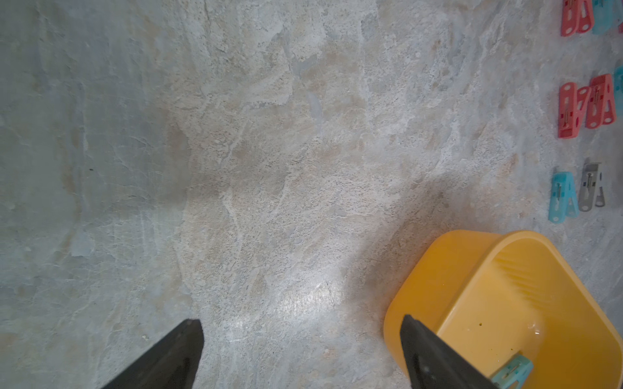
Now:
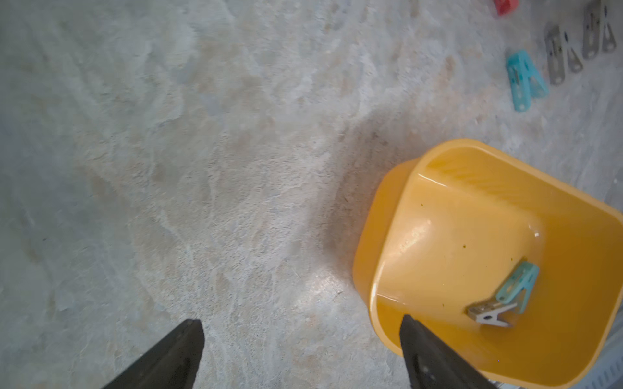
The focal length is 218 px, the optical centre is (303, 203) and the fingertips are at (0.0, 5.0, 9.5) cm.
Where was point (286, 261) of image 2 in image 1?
[327, 284]
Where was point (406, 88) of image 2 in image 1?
[476, 165]
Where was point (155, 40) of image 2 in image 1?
[288, 24]
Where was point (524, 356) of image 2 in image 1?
out of view
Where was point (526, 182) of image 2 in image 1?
[564, 288]
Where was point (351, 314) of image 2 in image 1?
[367, 358]
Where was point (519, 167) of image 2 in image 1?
[568, 273]
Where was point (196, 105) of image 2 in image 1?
[302, 101]
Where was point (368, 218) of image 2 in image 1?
[414, 269]
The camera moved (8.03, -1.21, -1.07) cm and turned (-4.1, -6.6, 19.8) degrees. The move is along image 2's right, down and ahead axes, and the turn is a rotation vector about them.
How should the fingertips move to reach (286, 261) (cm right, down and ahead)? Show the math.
In image 1: (327, 284)
Lens distortion: small
Without the rotation = (327, 284) rotated by (4.1, 6.6, -19.8) degrees = (375, 252)
Disparity in x = 375 - 286 = 89 px
Pixels from centre = 375 - 303 = 72 px
Depth = (focal length · move right - pixels from centre · move ahead) / disparity = (218 · 8.03 - 72 · (-1.07)) / 89 = (1750.54 - (-77.04)) / 89 = 1827.58 / 89 = 20.5 cm
Right of the camera ≈ -1.6 cm
Down from the camera ≈ 5.2 cm
From the fingertips = (right, down, depth) - fingertips = (-1.6, 5.2, 20.5) - (0.0, 5.0, 9.5) = (-1.6, 0.2, 11.0) cm
Between the fingers? no
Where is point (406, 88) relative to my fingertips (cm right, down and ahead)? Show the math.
In image 1: (476, 165)
Lens distortion: small
Without the rotation = (476, 165) rotated by (4.1, 6.6, -19.8) degrees = (496, 75)
Disparity in x = 496 - 406 = 90 px
Pixels from centre = 496 - 303 = 193 px
Depth = (focal length · move right - pixels from centre · move ahead) / disparity = (218 · 8.03 - 193 · (-1.07)) / 90 = (1750.54 - (-206.51)) / 90 = 1957.05 / 90 = 21.7 cm
Right of the camera ≈ 10.3 cm
Down from the camera ≈ -10.7 cm
From the fingertips = (right, down, depth) - fingertips = (10.3, -10.7, 21.7) - (0.0, 5.0, 9.5) = (10.3, -15.7, 12.2) cm
Between the fingers? no
